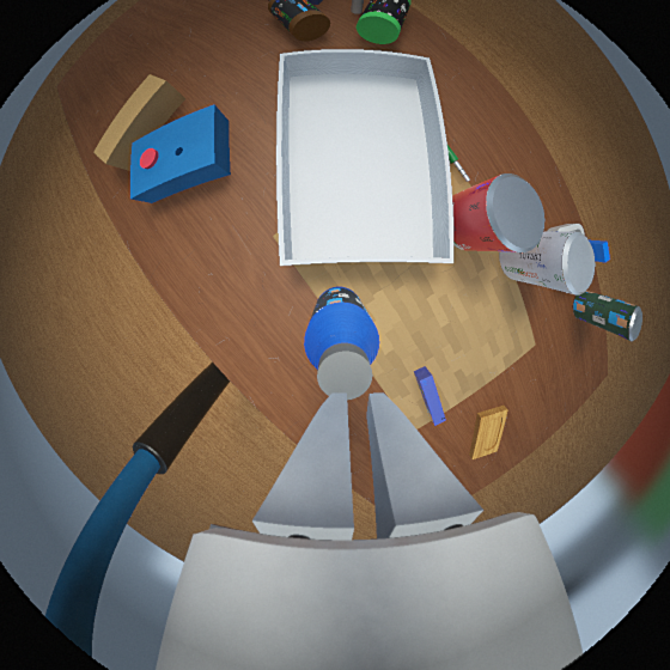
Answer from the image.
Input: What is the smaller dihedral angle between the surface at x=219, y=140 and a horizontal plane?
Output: Approximately 89°
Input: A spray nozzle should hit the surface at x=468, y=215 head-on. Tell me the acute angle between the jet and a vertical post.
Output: Approximately 90°
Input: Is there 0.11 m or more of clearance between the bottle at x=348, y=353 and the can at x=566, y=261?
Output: Yes
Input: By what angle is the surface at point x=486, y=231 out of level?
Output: Approximately 90°
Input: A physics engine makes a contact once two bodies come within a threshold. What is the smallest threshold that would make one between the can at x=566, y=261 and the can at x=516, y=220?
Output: Approximately 0.02 m
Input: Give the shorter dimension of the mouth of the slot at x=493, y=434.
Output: Approximately 0.03 m
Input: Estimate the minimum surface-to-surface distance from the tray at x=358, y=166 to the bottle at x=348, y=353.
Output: Approximately 0.03 m
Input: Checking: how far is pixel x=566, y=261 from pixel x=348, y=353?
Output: Approximately 0.23 m
